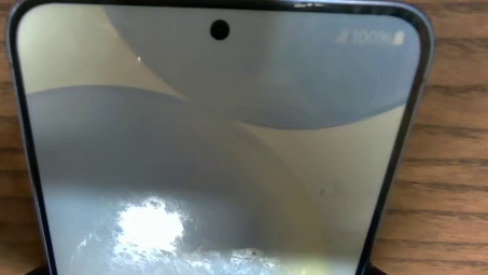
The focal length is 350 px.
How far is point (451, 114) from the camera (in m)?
0.075
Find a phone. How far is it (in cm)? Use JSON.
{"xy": [215, 107], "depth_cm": 6.7}
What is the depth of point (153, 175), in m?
0.074
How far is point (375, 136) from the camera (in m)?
0.069
